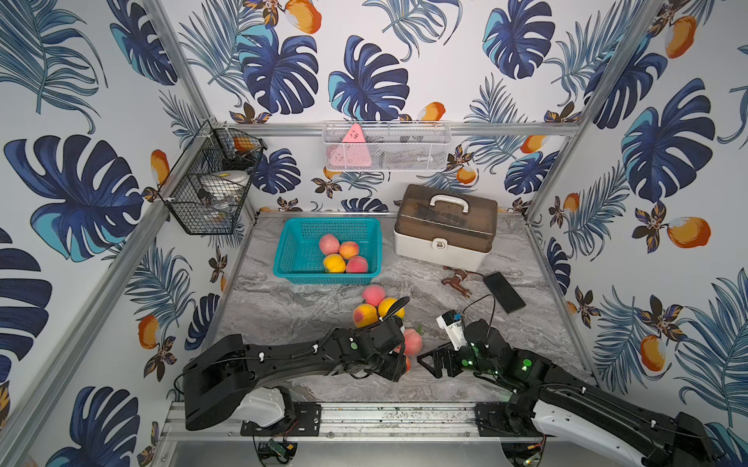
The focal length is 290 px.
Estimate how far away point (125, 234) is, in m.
0.64
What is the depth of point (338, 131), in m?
0.94
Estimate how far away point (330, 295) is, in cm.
99.7
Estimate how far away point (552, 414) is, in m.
0.61
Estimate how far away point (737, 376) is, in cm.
53.4
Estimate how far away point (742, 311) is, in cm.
52.4
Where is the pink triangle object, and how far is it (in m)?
(353, 151), 0.909 m
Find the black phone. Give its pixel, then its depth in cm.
(508, 297), 98.2 cm
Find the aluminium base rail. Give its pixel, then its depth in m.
(303, 421), 0.755 m
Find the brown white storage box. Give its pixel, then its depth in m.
(454, 228), 0.915 m
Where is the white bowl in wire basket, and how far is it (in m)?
(223, 183), 0.811 m
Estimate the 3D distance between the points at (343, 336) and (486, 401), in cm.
48.5
